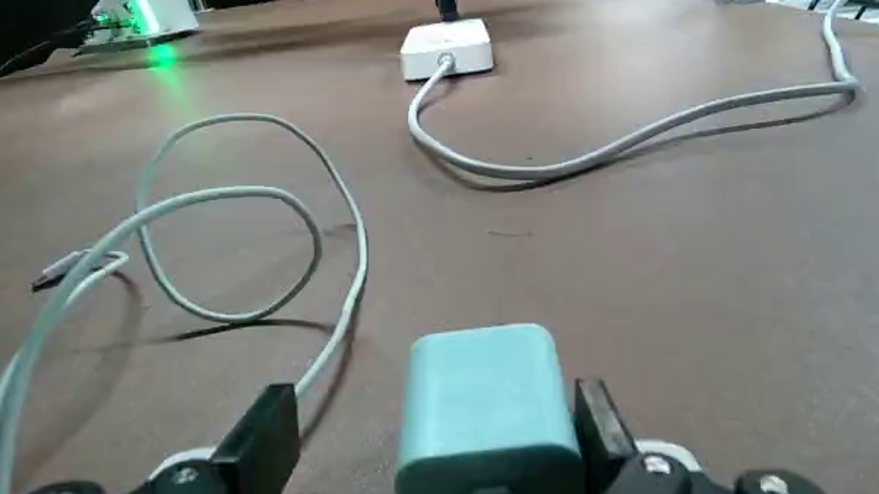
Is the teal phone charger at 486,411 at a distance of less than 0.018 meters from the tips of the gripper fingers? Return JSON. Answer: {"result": false}
